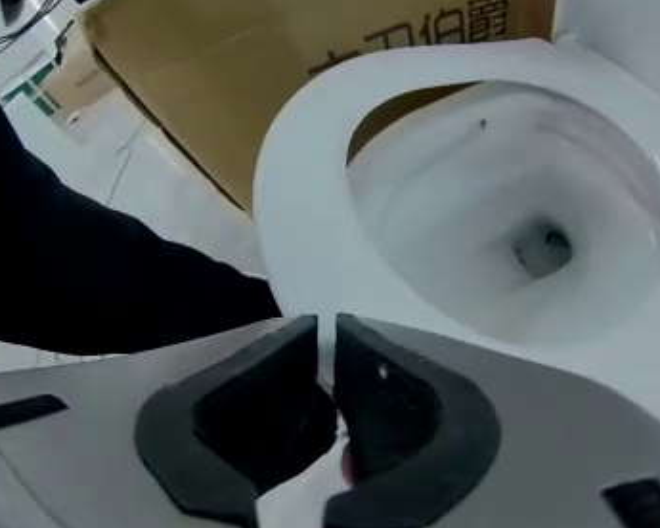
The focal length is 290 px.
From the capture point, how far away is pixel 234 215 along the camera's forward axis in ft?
3.29

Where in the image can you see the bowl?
[504, 209]

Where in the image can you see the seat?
(314, 167)

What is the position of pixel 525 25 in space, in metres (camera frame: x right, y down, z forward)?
(0.328, -0.358, 0.309)

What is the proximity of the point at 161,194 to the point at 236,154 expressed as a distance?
3.179 feet

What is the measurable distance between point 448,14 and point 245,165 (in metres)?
0.38

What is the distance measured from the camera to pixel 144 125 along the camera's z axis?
4.606ft

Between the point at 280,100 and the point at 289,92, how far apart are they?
1.7 cm

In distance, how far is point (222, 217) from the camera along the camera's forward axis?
1011 mm

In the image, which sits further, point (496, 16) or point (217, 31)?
point (496, 16)

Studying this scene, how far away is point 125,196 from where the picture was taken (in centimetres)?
122.1

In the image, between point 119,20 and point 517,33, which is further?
point 517,33

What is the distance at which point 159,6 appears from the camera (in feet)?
0.64

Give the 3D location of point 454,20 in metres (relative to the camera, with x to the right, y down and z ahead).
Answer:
(0.182, -0.326, 0.290)

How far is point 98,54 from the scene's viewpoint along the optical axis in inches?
8.69

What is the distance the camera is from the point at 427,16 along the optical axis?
279 mm

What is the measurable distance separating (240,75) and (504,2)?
0.41m

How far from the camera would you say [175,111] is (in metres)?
0.32

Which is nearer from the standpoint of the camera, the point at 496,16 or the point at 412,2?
the point at 412,2
